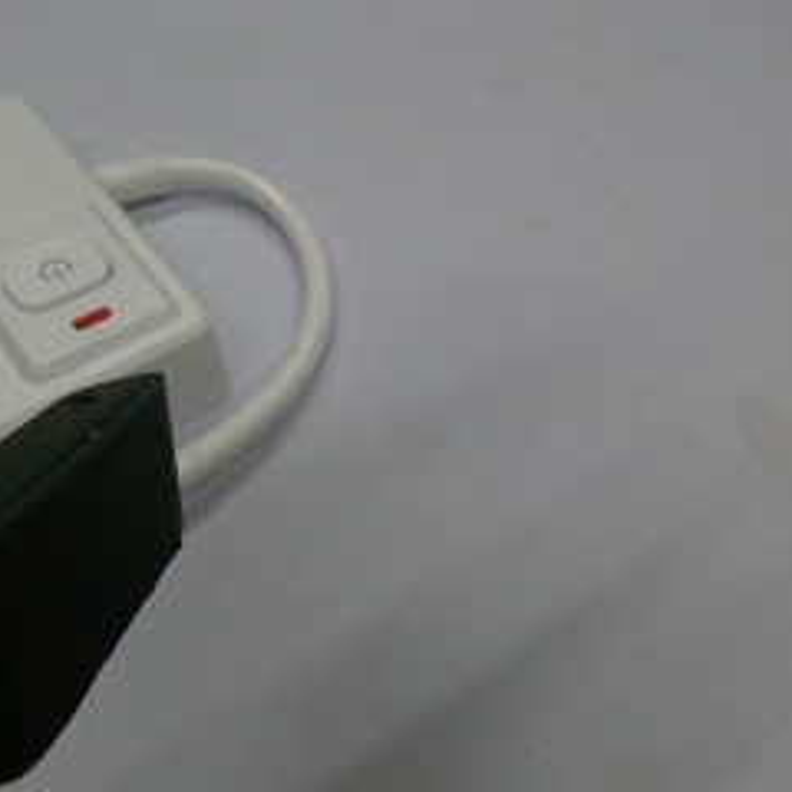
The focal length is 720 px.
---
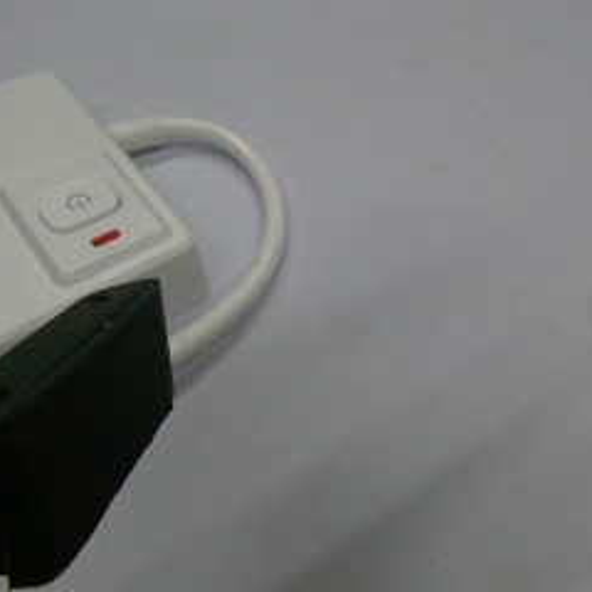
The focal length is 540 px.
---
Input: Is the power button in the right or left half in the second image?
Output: left
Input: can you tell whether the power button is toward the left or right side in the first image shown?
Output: left
